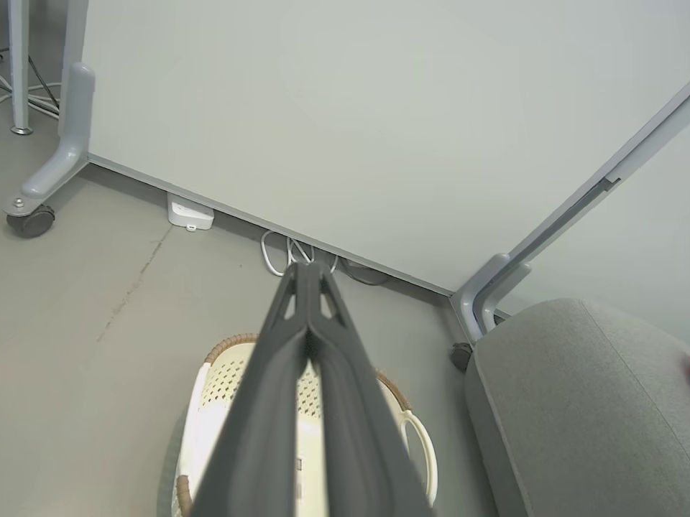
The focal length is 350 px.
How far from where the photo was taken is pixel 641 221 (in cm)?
83.5

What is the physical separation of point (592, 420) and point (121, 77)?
2.937 ft

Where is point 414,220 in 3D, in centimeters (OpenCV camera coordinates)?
(15.4, -8.4, 79.4)

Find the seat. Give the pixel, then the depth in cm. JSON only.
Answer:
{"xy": [576, 410], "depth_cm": 52.1}

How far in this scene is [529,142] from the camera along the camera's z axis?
690 millimetres

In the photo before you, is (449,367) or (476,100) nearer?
(476,100)

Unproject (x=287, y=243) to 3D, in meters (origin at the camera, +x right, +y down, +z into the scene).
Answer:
(-0.143, -0.036, 0.866)

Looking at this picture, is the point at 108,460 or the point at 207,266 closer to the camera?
the point at 108,460

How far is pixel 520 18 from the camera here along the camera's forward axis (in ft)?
1.798

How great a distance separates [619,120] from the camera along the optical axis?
0.673 meters

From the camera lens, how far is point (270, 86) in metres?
0.583

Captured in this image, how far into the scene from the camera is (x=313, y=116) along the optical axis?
62.4 centimetres

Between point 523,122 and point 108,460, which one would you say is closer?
point 108,460

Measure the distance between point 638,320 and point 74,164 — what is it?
106.3 cm

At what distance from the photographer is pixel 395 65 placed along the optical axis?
0.580 metres

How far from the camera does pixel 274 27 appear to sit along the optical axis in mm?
526

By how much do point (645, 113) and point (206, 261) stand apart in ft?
2.929

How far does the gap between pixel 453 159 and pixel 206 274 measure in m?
0.540
